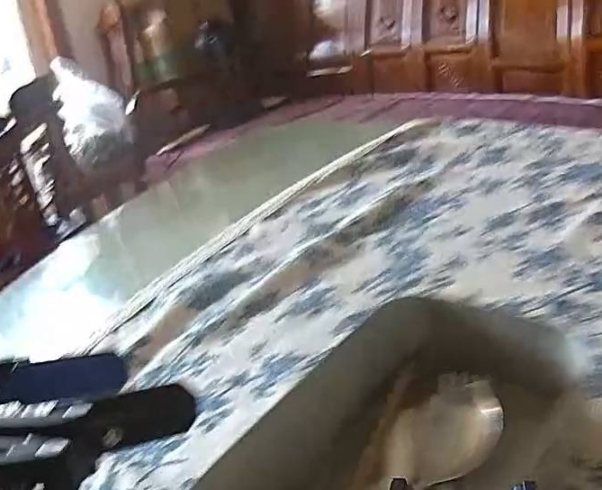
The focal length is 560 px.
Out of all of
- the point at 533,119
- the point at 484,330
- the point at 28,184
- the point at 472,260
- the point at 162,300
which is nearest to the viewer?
the point at 484,330

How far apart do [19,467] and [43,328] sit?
0.530 meters

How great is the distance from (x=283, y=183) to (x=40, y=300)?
1.173 feet

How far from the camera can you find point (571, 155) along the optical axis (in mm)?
568

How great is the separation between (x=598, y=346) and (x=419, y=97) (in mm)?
1301

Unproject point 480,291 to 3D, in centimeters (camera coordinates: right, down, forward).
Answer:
(12.8, 3.2, 38.1)

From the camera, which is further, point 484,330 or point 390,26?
point 390,26

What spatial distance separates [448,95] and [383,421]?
1.316 metres

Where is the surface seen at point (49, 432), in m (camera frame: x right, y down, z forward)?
(-0.072, 0.045, 0.136)

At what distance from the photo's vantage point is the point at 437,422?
0.252m

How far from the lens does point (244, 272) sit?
0.523 meters

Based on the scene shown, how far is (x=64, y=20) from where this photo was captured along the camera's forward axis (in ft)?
6.588

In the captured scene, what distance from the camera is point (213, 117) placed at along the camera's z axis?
1.942 metres

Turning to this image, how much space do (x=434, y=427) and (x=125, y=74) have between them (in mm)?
2015

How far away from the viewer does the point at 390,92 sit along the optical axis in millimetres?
1655

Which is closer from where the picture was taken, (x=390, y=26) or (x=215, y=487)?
(x=215, y=487)

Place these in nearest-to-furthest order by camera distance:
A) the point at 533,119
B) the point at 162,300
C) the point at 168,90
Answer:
the point at 162,300 → the point at 533,119 → the point at 168,90

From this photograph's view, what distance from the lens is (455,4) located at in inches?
56.13

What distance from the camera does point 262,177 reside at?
78.6 centimetres

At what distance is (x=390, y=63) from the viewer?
1.636m

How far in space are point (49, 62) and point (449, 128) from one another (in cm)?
193.2

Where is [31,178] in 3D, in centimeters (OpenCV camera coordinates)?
(-67.7, -19.1, 125.9)

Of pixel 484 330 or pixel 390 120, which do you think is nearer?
pixel 484 330
